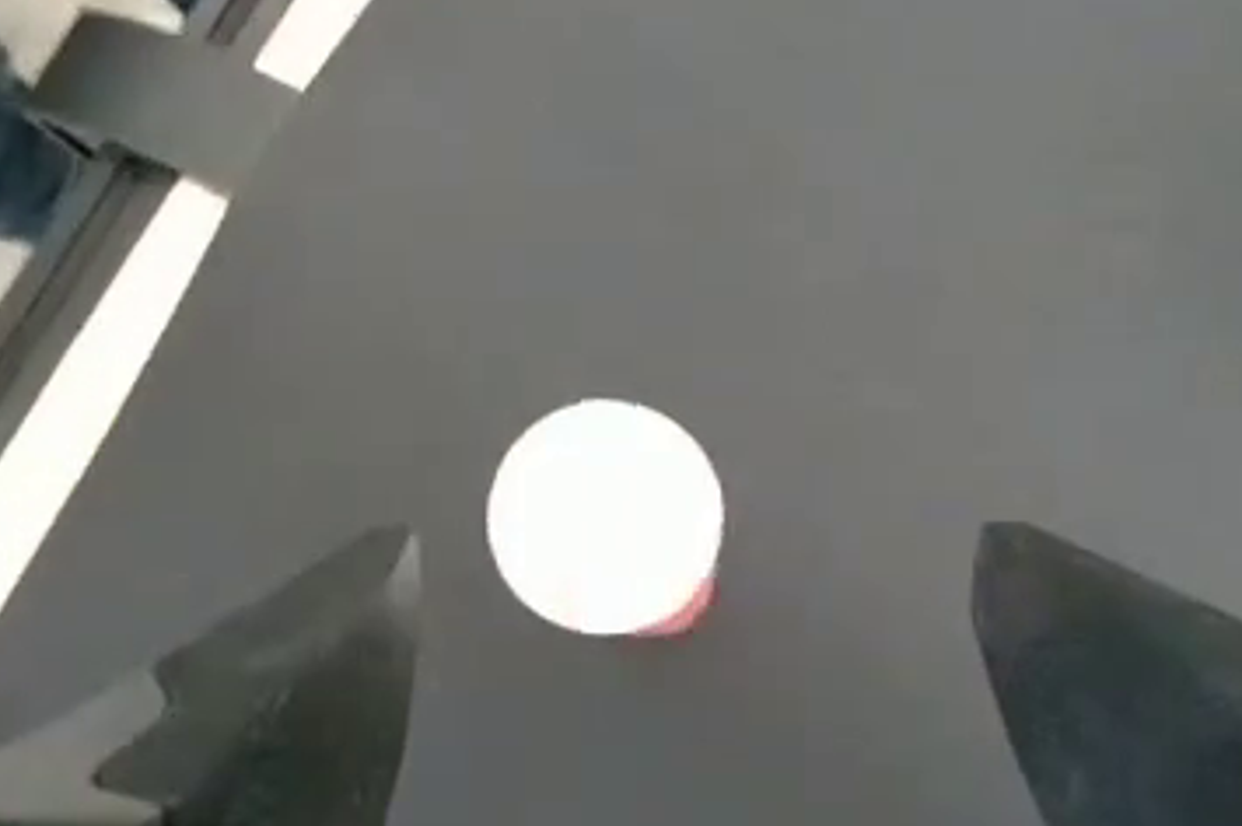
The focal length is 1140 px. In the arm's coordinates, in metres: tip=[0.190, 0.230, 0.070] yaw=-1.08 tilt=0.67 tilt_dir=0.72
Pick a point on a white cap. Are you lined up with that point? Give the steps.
White cap: pixel (607, 488)
Where the gripper would land, going straight down: (711, 588)
Error right in the image ≈ -0.012 m
Error up in the image ≈ 0.011 m
Image right, in the arm's axes = (cos(yaw), sin(yaw)) = (cos(-1.08), sin(-1.08)) = (0.471, -0.882)
Image up, in the arm's axes = (-sin(yaw), cos(yaw)) = (0.882, 0.471)
Move = error right · image right + error up · image up = -0.012 · (0.471, -0.882) + 0.011 · (0.882, 0.471) = (0.004, 0.016) m
Target = tip + move = (0.190, 0.230) + (0.004, 0.016) = (0.194, 0.246) m
Distance to move = √(0.004² + 0.016²) = 0.016 m
Lined up (within 0.02 m)? 0.016 < 0.02, so yes
